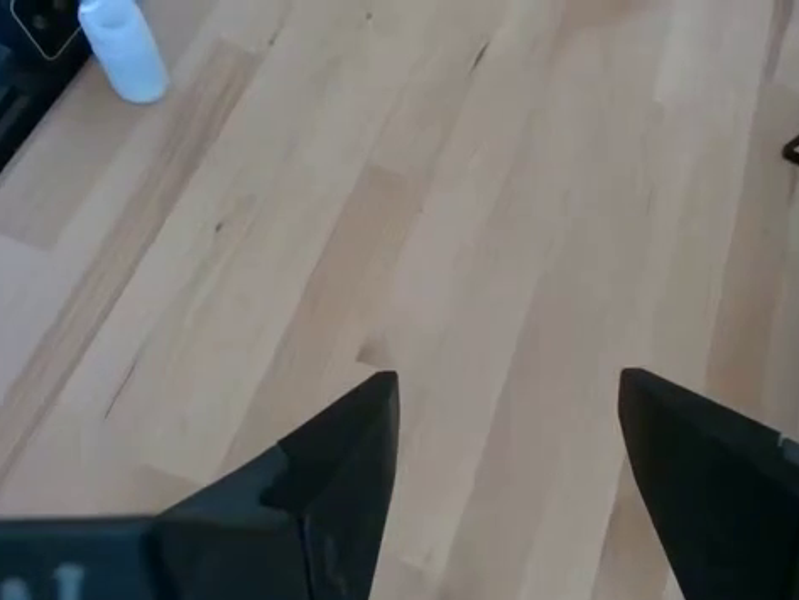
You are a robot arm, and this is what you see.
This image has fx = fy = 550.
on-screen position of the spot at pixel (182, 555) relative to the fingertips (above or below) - below
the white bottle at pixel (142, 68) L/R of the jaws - left
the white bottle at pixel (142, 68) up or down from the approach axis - up
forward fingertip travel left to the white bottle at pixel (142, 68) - 10.4 in
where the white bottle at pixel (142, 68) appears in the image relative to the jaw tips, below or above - above
